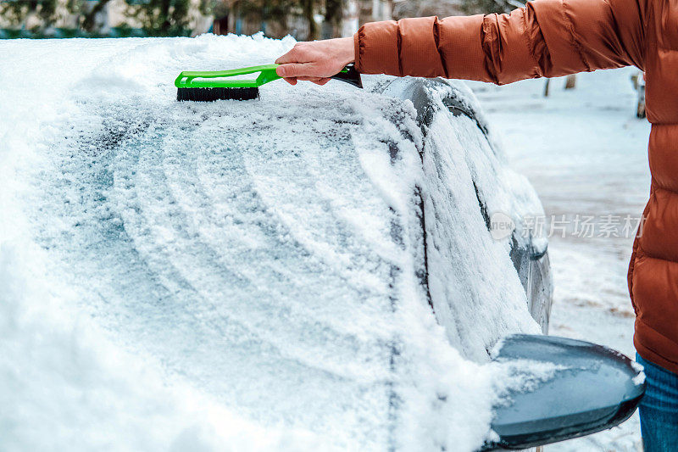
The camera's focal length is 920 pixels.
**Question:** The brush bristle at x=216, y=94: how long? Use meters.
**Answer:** 0.18 m

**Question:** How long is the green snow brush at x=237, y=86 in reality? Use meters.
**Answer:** 0.40 m

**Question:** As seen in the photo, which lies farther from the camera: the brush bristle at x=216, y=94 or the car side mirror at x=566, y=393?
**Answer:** the brush bristle

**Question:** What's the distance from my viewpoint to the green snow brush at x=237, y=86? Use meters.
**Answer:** 2.01 m

